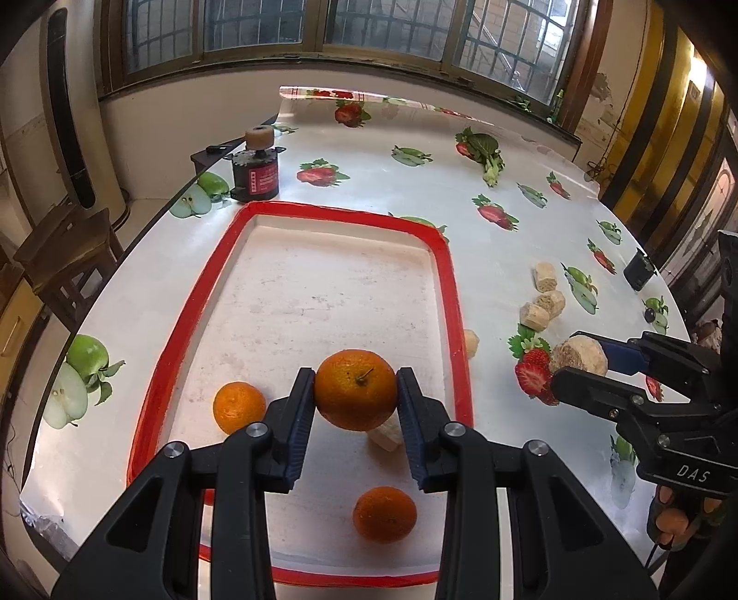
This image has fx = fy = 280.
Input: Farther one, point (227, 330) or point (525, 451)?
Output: point (227, 330)
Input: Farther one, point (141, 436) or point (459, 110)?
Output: point (459, 110)
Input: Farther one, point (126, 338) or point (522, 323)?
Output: point (522, 323)
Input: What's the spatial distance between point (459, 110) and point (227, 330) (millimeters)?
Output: approximately 1352 millimeters
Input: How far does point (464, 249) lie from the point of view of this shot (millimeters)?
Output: approximately 313 millimeters
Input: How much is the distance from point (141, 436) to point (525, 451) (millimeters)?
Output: approximately 195 millimeters
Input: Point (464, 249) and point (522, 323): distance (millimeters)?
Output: approximately 111 millimeters
